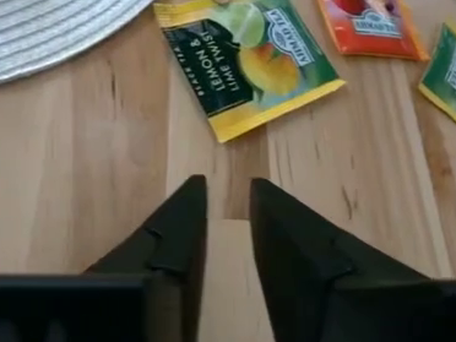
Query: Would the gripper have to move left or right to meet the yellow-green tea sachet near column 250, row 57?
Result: Going by the photo, right.
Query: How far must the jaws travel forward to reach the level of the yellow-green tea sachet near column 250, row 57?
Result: That'd be 8.4 cm.
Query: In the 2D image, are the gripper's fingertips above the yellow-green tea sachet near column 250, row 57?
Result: No.
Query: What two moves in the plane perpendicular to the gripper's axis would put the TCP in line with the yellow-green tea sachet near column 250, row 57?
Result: You'd move 1.2 cm right and 2.4 cm up.
